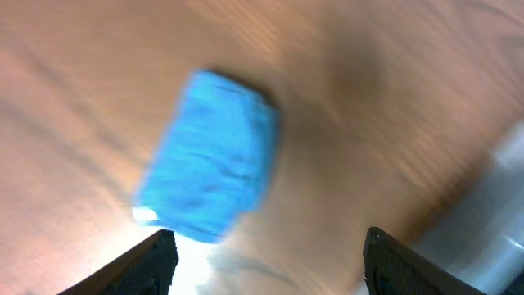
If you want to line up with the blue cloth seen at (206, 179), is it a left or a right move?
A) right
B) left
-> B
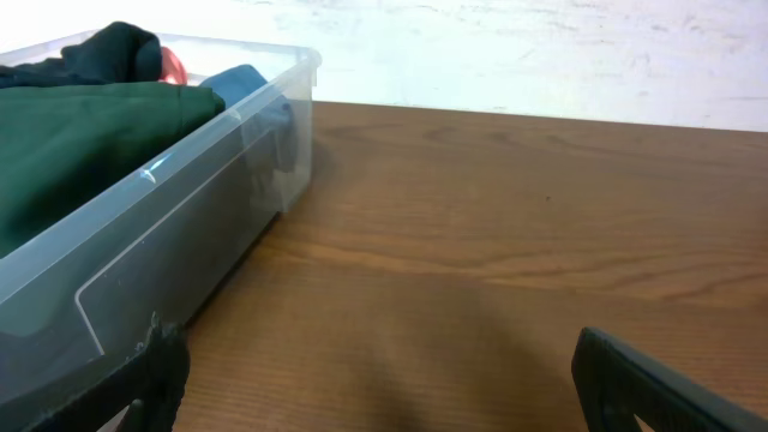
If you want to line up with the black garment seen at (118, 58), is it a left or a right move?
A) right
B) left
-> B
